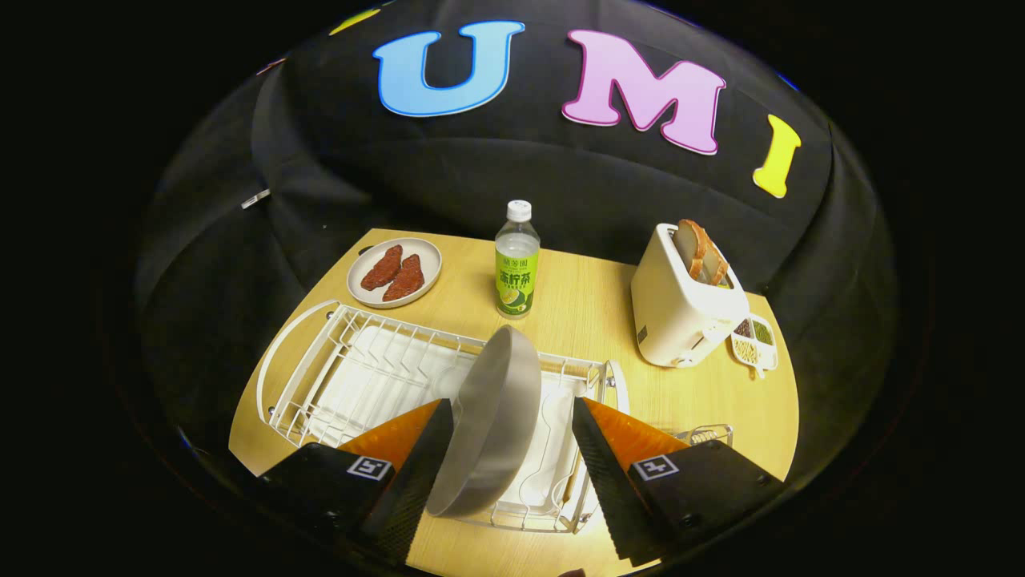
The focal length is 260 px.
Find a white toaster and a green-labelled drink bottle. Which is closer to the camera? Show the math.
White toaster: at (685, 308), depth ≈ 27.0 cm
Green-labelled drink bottle: at (516, 260), depth ≈ 32.2 cm
Comparison: 27.0 < 32.2
Answer: white toaster
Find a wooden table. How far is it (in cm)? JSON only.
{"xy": [592, 305], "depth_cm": 44.7}
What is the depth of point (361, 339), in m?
0.360
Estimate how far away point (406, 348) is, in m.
0.342
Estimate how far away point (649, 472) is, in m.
0.059
